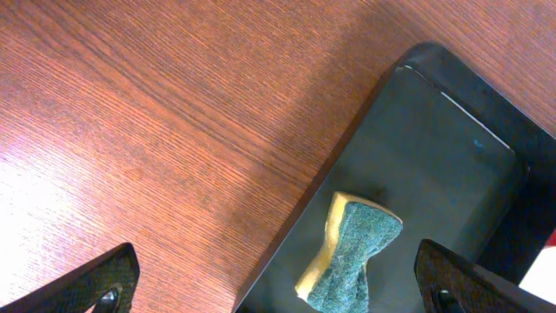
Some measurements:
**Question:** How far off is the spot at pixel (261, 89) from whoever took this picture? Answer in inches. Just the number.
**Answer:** 9.1

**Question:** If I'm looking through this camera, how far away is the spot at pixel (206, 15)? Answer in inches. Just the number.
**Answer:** 8.8

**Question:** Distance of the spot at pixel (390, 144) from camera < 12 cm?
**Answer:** No.

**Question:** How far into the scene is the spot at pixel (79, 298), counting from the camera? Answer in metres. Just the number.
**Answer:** 0.068

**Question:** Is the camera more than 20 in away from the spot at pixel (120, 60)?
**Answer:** No.

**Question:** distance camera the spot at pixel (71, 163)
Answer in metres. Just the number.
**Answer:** 0.215

